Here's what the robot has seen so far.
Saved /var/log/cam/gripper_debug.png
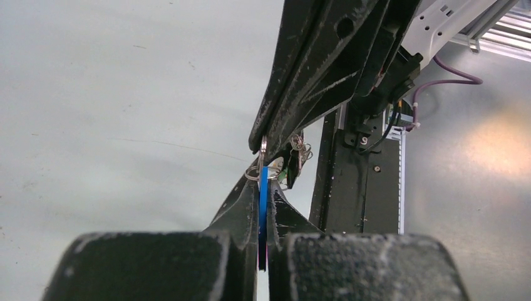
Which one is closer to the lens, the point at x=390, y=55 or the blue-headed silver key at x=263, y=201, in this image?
The blue-headed silver key at x=263, y=201 is closer.
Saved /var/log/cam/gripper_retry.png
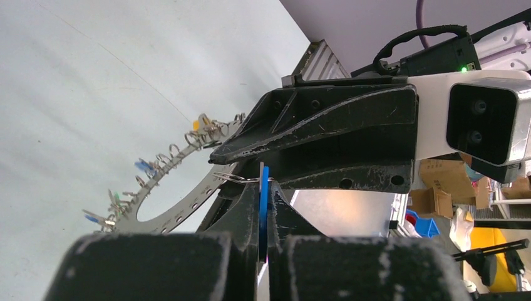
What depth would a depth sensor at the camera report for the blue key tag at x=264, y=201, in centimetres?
Looks like 10.8 cm.
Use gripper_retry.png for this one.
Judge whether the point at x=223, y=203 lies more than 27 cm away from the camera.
Yes.
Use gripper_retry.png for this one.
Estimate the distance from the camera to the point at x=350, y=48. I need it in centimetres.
The depth is 75.3 cm.
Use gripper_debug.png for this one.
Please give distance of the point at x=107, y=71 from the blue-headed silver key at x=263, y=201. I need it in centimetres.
52.4 cm or so.
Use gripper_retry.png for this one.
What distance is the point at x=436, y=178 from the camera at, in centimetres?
The camera is 271.2 cm from the point at x=436, y=178.
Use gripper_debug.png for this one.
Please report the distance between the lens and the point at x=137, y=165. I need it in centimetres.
The camera is 43.5 cm from the point at x=137, y=165.
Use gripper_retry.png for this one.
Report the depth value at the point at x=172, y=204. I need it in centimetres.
It's about 41.1 cm away.
